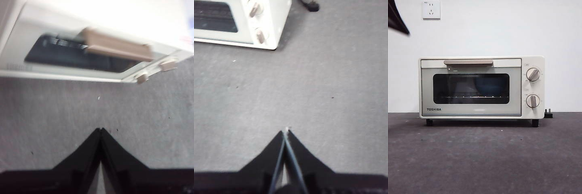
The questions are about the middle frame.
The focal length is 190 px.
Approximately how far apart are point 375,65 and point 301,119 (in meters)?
0.25

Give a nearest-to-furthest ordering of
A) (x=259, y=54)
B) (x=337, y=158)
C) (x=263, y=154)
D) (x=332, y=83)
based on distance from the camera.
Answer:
1. (x=263, y=154)
2. (x=337, y=158)
3. (x=332, y=83)
4. (x=259, y=54)

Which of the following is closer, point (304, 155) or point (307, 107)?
point (304, 155)

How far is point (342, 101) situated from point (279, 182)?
0.39 m

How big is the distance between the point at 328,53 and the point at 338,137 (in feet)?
0.80

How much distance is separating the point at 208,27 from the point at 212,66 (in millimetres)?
104

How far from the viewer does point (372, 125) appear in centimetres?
43.0

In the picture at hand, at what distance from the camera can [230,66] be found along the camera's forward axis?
539 millimetres

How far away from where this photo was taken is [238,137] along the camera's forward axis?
43.1cm

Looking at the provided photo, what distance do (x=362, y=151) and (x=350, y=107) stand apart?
0.10 m

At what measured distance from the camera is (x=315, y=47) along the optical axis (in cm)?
56.3

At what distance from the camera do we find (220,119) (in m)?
0.46

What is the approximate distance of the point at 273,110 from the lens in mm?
462

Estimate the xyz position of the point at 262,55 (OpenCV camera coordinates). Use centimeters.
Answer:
(-8.4, -12.0, 55.6)

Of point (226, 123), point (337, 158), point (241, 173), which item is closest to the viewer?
point (241, 173)

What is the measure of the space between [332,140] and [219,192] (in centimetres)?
38.7

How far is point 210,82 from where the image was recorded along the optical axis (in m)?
0.51

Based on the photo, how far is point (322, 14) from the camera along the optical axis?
0.64 meters

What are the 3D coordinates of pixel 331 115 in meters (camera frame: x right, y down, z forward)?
(0.093, 0.044, 0.448)

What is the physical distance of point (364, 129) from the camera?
1.397 ft

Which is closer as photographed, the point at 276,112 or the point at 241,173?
the point at 241,173

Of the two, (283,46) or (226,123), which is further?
(283,46)

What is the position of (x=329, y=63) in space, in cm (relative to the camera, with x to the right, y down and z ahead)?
(10.5, -9.1, 52.8)
